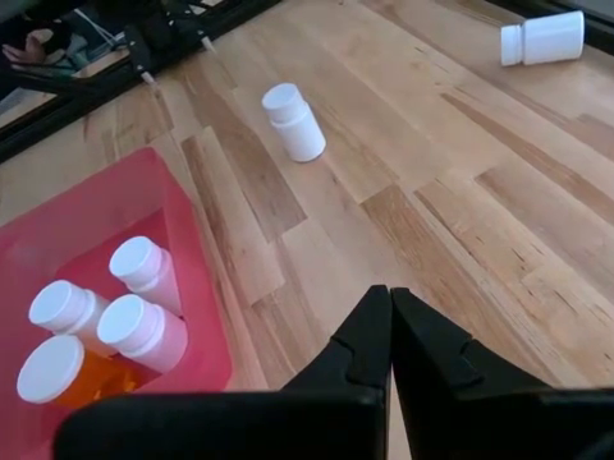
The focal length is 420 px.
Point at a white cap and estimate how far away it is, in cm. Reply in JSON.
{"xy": [50, 369], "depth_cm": 27.6}
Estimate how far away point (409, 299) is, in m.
0.096
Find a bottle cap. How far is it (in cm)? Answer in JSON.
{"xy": [127, 326], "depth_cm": 27.1}
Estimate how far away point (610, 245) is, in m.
0.279
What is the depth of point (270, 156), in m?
0.447
